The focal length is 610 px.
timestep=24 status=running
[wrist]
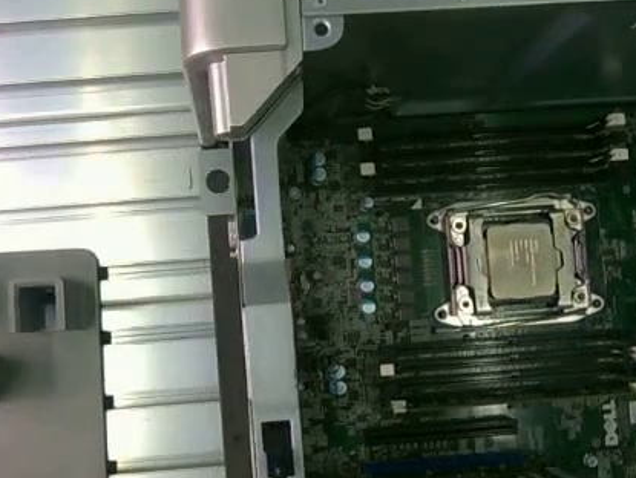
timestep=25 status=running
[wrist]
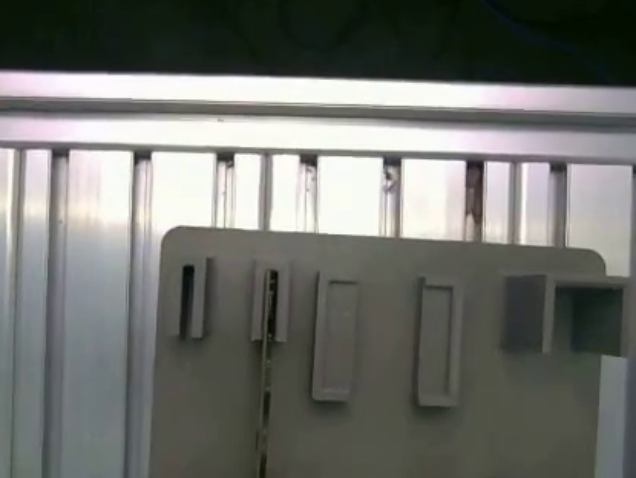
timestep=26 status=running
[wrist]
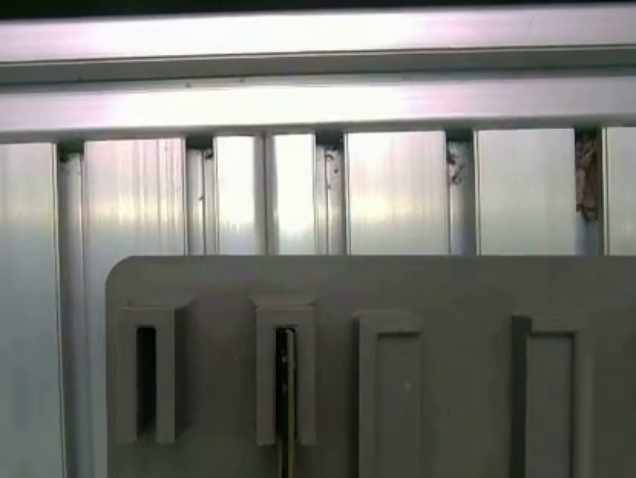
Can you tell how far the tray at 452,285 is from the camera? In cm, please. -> 18.2cm
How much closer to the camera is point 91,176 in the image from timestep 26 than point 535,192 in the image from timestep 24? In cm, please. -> 19.9cm
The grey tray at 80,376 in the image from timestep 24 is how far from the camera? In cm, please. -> 34.7cm
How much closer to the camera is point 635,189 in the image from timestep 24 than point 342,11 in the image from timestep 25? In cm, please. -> 77.8cm
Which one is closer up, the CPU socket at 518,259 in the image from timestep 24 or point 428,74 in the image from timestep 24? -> Point 428,74 in the image from timestep 24
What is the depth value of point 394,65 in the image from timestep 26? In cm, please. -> 19.5cm
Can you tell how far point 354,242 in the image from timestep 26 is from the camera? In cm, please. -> 18.8cm
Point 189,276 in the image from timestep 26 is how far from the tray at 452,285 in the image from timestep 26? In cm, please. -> 7.7cm
